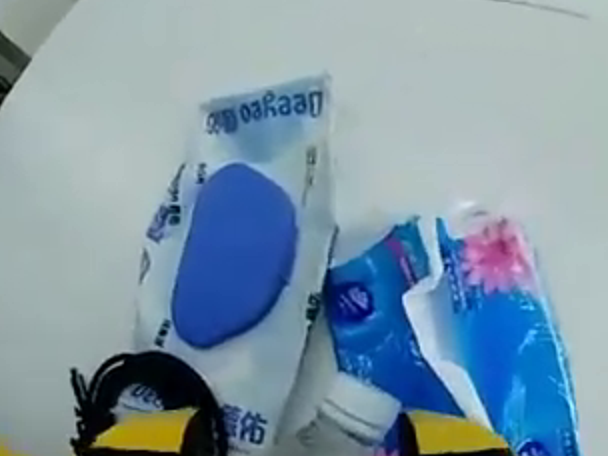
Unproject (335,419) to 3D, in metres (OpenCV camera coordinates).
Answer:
(0.013, 0.075, 0.155)

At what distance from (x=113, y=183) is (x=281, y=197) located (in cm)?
17.5

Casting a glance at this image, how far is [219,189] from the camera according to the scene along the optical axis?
0.860 feet

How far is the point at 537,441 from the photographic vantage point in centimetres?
14.2

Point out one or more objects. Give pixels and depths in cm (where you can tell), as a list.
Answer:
- blue oval insert (235, 251): 24.0 cm
- blue tissue pack (467, 337)

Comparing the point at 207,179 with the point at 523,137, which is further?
the point at 207,179

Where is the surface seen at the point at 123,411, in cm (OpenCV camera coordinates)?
(-10.7, 11.0, 21.9)

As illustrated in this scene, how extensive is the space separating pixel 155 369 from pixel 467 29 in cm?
30.2

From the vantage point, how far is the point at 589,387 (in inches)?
6.14

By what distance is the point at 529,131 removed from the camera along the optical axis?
0.708 ft

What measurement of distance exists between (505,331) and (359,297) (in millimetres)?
72

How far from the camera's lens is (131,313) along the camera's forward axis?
27.0cm

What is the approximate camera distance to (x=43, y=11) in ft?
5.011

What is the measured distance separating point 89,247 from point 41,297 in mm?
72

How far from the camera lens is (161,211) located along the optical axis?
0.920 ft

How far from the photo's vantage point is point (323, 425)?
0.164m

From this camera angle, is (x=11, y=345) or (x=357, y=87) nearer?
(x=357, y=87)

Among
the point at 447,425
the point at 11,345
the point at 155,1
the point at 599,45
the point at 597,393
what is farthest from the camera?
the point at 155,1
